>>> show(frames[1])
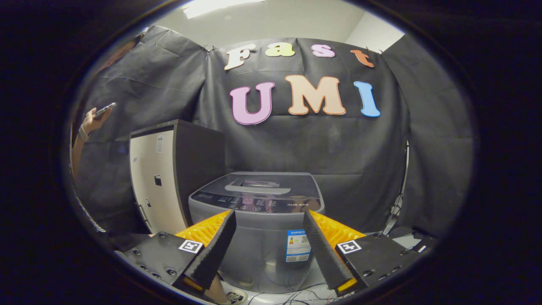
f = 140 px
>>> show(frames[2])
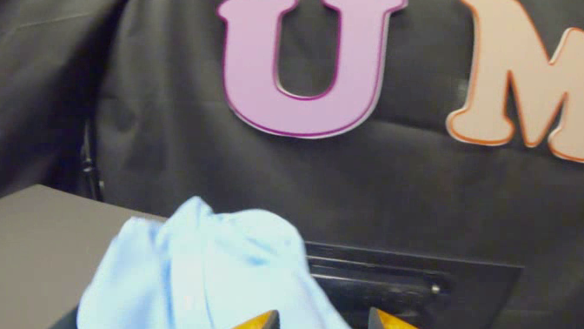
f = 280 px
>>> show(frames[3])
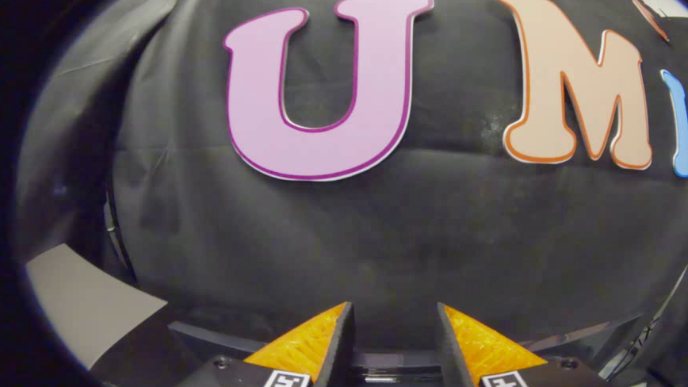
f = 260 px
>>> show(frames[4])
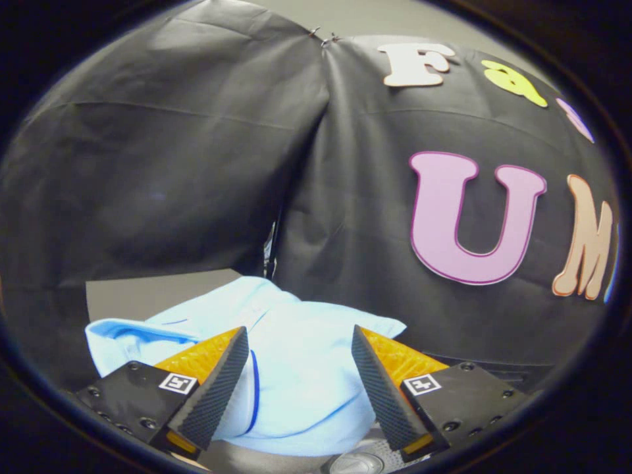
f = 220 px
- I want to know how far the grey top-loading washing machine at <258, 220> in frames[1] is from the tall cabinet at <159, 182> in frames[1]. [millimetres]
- 304 millimetres
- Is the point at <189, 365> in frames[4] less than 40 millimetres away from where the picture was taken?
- No
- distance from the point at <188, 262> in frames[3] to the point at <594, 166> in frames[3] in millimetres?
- 655 millimetres
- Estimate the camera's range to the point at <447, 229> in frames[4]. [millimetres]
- 357 millimetres
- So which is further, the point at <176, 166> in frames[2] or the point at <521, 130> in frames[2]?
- The point at <176, 166> in frames[2]
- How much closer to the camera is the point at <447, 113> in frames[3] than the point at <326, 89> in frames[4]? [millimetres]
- 242 millimetres
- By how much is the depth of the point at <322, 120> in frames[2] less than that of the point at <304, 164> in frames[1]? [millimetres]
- 272 millimetres
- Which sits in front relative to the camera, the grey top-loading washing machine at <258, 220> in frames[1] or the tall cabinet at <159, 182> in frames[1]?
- The grey top-loading washing machine
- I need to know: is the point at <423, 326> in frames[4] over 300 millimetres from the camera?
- Yes
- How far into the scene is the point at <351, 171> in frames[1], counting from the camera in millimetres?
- 652 millimetres
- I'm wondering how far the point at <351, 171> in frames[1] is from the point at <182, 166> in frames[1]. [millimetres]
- 732 millimetres
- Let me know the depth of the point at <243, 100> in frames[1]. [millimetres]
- 737 millimetres
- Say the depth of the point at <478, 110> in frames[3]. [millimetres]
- 247 millimetres
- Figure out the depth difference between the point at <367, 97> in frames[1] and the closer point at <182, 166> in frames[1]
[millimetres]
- 309 millimetres
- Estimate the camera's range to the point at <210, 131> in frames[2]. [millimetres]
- 482 millimetres
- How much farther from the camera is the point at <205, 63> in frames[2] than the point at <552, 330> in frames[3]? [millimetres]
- 192 millimetres
